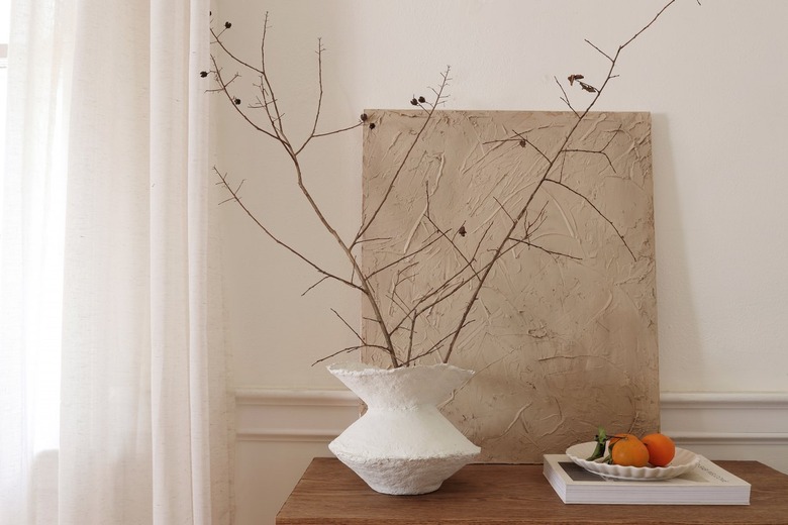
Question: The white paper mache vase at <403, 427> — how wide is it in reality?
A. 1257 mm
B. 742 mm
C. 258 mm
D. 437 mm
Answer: C. 258 mm

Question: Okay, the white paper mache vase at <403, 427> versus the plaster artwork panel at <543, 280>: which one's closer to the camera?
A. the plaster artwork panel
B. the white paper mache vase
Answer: B. the white paper mache vase

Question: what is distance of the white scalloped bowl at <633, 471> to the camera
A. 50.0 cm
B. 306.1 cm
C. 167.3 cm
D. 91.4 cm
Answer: C. 167.3 cm

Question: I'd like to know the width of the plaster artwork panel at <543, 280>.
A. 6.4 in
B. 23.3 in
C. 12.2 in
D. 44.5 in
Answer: B. 23.3 in

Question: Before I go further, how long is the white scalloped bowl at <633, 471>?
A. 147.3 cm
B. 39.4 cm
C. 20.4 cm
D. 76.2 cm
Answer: C. 20.4 cm

